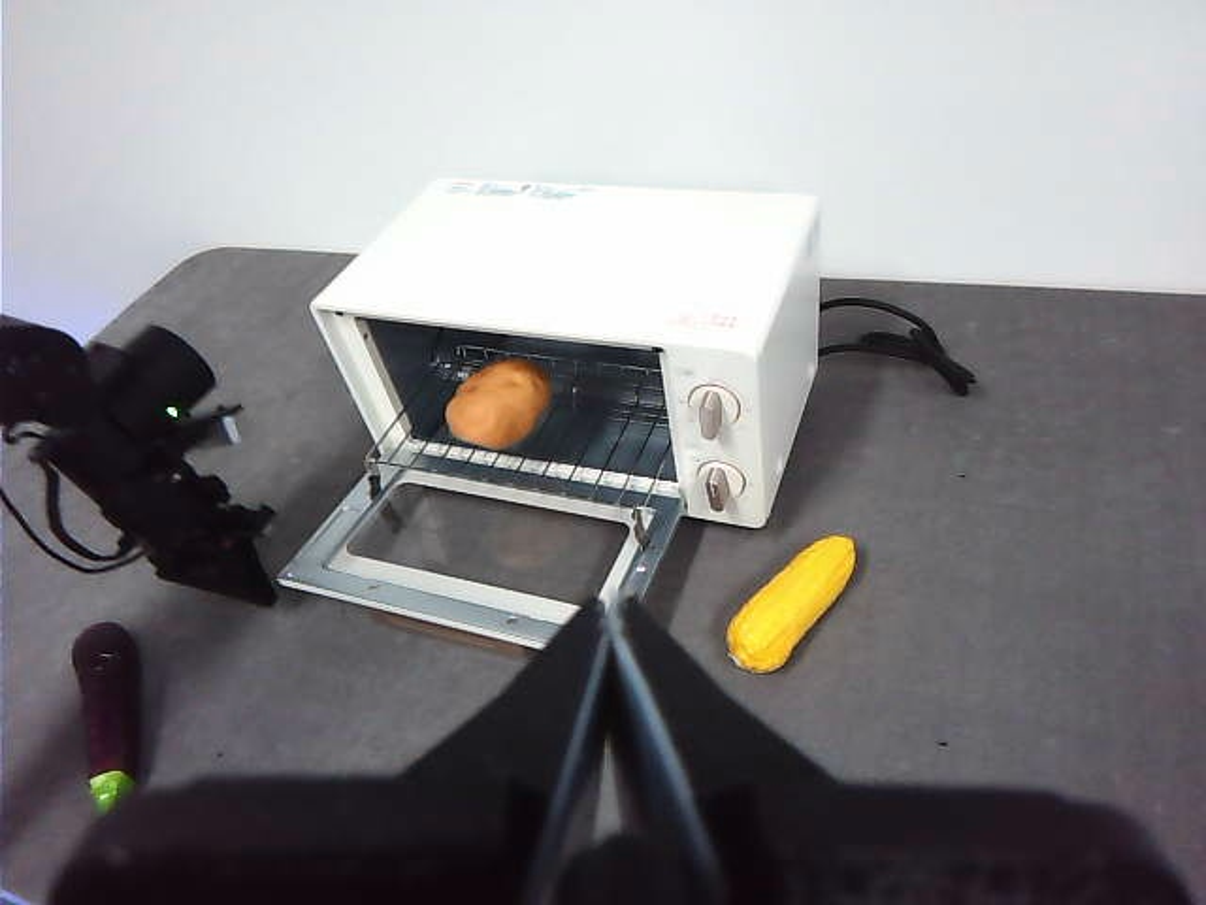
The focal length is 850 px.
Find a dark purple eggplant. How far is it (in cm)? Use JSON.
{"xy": [104, 698], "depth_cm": 62.6}
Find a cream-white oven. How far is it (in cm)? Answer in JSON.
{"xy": [585, 236], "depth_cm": 68.0}
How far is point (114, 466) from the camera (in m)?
0.581
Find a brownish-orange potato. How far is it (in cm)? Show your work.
Pixel: (498, 402)
Edges: (463, 441), (538, 367)
Apparent span = √((538 - 463)² + (441 - 367)²) = 105 px
Real span ≈ 8.5 cm
Depth = focal length × real span / apparent span = 850 × 8.5 / 105 = 68.8 cm
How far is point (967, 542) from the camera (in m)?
0.664
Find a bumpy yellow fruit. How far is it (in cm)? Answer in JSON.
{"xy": [792, 604], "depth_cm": 60.0}
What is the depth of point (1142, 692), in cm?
55.8
